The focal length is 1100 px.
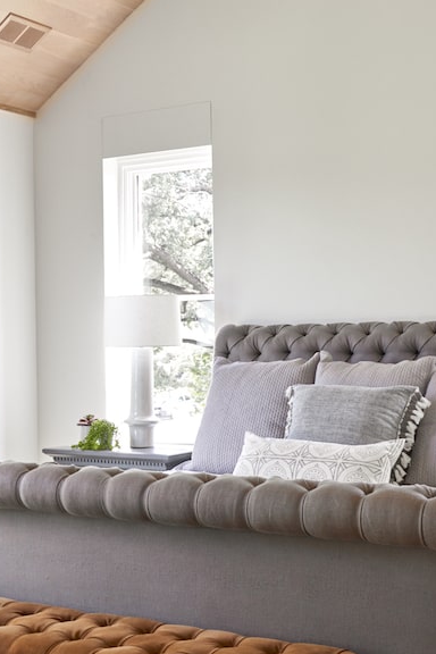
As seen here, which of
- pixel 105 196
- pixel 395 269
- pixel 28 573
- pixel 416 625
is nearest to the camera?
pixel 416 625

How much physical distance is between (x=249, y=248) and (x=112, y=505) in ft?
8.57

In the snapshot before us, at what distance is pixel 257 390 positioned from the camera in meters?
4.69

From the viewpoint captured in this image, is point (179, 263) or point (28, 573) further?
point (179, 263)

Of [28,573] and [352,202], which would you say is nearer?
[28,573]

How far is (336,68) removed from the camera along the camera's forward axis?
525cm

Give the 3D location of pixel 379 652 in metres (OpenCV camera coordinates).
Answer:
(0.39, 0.79, 2.68)

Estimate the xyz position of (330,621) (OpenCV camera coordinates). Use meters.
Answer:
(0.28, 0.74, 2.76)

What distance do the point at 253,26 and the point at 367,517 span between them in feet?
11.4

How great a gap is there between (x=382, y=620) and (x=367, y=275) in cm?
266

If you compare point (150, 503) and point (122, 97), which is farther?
point (122, 97)

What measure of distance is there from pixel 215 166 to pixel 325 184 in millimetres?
623

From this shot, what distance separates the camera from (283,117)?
5397 millimetres

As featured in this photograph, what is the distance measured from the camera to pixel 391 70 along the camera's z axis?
5113 mm

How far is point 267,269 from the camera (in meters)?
5.42

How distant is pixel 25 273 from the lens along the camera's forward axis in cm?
616

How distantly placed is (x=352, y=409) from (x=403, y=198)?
1358 millimetres

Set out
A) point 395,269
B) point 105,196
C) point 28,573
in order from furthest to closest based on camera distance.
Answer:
point 105,196 → point 395,269 → point 28,573

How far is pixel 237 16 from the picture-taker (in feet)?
18.2

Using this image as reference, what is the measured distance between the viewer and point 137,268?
600 centimetres

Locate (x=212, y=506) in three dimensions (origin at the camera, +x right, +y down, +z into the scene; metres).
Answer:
(-0.01, 0.47, 2.86)

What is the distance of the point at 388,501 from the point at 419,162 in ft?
8.98

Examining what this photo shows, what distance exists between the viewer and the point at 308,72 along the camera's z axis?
5.33m
